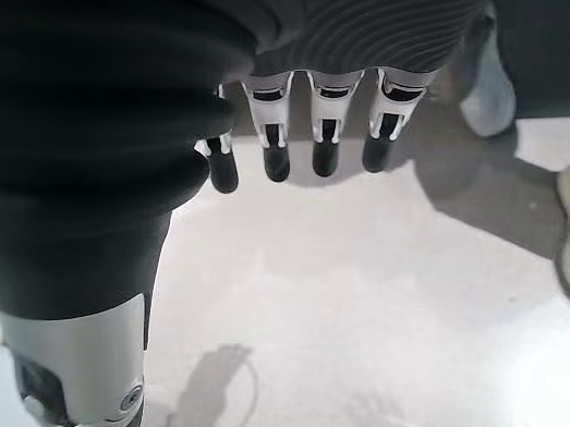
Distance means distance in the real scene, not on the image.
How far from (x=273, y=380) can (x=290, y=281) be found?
0.197 meters

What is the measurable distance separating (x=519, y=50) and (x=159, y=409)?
1144 millimetres

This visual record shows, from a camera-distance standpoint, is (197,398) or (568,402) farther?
(197,398)

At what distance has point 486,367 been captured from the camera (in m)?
0.535

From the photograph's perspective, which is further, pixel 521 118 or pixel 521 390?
pixel 521 118

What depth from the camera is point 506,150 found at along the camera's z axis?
69.4 centimetres

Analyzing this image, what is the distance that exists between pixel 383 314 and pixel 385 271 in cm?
8.5

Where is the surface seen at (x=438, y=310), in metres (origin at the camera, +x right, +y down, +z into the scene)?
(0.282, 0.180, 0.600)

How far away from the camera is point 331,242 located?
740 mm

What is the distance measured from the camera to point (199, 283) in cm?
80.4

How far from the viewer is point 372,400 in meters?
0.573

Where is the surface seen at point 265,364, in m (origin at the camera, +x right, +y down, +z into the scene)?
(-0.039, 0.302, 0.665)

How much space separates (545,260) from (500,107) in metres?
0.322

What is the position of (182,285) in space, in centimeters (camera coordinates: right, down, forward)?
(-24.6, 17.6, 81.8)

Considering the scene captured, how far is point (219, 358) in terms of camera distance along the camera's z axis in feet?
2.297

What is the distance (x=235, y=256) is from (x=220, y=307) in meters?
0.123

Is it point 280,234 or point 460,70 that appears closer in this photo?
point 460,70

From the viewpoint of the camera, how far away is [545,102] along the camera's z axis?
715 mm

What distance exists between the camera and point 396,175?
0.759m

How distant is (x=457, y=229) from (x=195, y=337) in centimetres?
59.6

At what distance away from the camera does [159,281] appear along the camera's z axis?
2.780 ft
